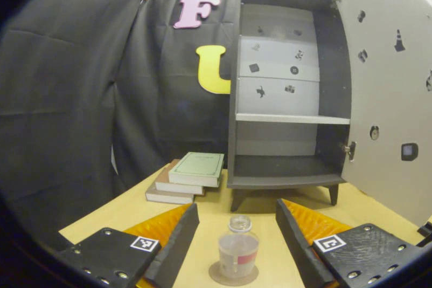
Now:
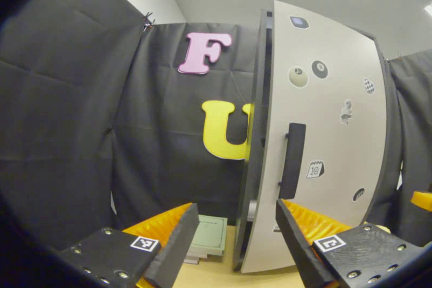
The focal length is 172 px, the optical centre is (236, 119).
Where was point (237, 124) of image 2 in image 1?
[228, 63]
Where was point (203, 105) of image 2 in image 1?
[198, 50]
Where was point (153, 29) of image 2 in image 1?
[150, 0]
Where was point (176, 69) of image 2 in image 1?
[172, 26]
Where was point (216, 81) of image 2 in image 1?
[208, 32]
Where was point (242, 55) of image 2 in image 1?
[230, 11]
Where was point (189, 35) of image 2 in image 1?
[182, 0]
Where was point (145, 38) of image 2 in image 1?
[142, 7]
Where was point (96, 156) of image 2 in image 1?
[98, 105]
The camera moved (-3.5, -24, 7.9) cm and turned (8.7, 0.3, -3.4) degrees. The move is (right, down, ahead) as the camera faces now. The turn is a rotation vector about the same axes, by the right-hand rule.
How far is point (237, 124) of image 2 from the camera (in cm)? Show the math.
Same point in image 1: (228, 63)
Lens distortion: too large to triangulate
Depth ~ 88.2 cm
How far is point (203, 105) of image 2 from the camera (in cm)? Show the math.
Same point in image 1: (198, 50)
Lens distortion: too large to triangulate
Depth ~ 90.4 cm
